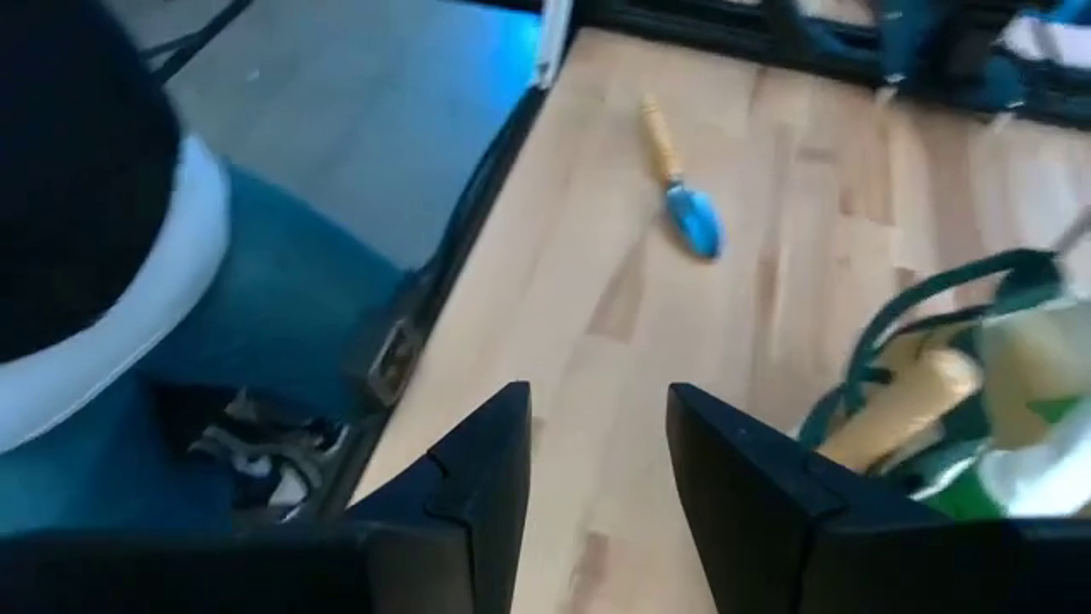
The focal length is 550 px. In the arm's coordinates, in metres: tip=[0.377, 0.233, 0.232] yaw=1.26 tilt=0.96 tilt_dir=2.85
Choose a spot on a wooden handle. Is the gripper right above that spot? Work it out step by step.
Wooden handle: pixel (933, 386)
Where the gripper would land: (582, 586)
Error right in the picture ~ 0.120 m
Error up in the picture ~ 0.039 m
Picture right, in the arm's axes = (cos(yaw), sin(yaw)) = (cos(1.26), sin(1.26)) = (0.306, 0.952)
Picture up, in the arm's axes = (-sin(yaw), cos(yaw)) = (-0.952, 0.306)
Move = error right * picture right + error up * picture up = 0.120 * (0.306, 0.952) + 0.039 * (-0.952, 0.306) = (0.000, 0.126) m
Goal = tip + move = (0.377, 0.233) + (0.000, 0.126) = (0.377, 0.359) m
Distance to move = sqrt(0.000**2 + 0.126**2) = 0.126 m
Lined up (within 0.02 m)? 0.126 >= 0.02, so no
